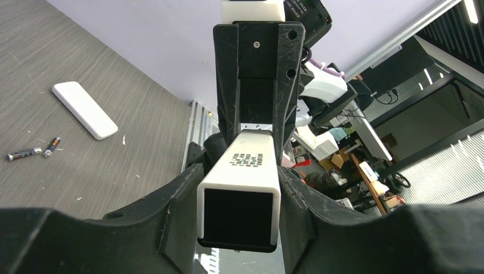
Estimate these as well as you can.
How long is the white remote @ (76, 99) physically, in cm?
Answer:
13.6 cm.
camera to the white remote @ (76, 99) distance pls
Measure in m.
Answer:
Estimated at 0.484 m.
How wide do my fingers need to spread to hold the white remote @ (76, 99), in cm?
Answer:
Close to 5.1 cm.
